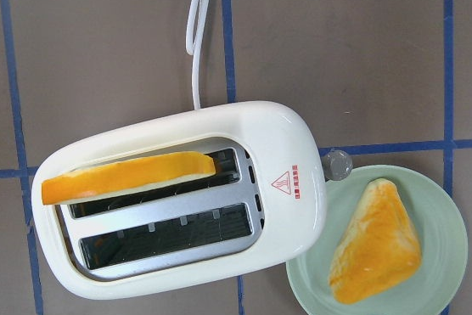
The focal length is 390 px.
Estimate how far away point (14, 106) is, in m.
0.44
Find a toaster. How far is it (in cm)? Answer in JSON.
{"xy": [240, 220], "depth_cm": 32.4}
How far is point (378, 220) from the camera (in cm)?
40.7
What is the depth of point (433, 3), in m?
0.42
